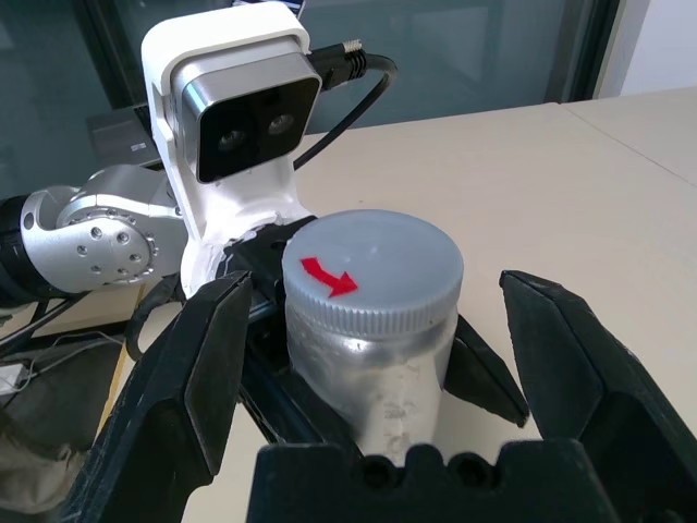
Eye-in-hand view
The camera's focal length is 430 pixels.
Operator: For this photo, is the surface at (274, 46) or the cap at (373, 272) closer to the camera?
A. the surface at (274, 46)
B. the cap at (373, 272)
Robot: B
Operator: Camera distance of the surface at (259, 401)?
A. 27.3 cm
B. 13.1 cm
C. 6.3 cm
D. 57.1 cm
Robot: B
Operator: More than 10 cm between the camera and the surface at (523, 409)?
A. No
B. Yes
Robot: B
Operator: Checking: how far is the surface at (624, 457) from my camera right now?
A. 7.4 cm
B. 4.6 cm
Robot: A
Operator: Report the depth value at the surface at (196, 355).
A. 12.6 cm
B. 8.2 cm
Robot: B
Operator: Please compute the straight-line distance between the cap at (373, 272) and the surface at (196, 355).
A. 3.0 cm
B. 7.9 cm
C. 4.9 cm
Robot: C
